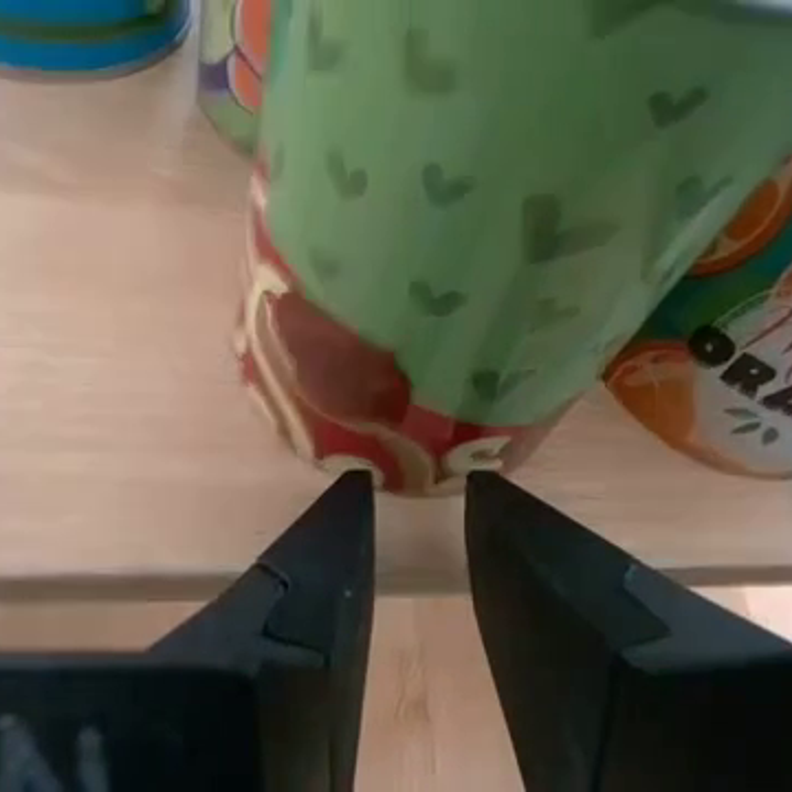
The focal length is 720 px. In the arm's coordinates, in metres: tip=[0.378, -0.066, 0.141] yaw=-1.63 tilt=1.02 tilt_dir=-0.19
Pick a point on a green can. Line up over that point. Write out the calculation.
Green can: pixel (511, 199)
Where the gripper would land: (423, 516)
Offset right in the image ≈ -0.007 m (measured parallel to the ground, though from here the point appears right of the landing spot)
Offset up in the image ≈ 0.005 m
Image right, in the arm's axes = (cos(yaw), sin(yaw)) = (cos(-1.63), sin(-1.63)) = (-0.059, -0.998)
Image up, in the arm's axes = (-sin(yaw), cos(yaw)) = (0.998, -0.059)
Move = offset right * image right + offset up * image up = -0.007 * (-0.059, -0.998) + 0.005 * (0.998, -0.059) = (0.005, 0.007) m
Target = tip + move = (0.378, -0.066) + (0.005, 0.007) = (0.383, -0.059) m
Length of the move = sqrt(0.005^2 + 0.007^2) = 0.009 m
Lined up before moving (within 0.02 m)? 0.009 < 0.02, so yes
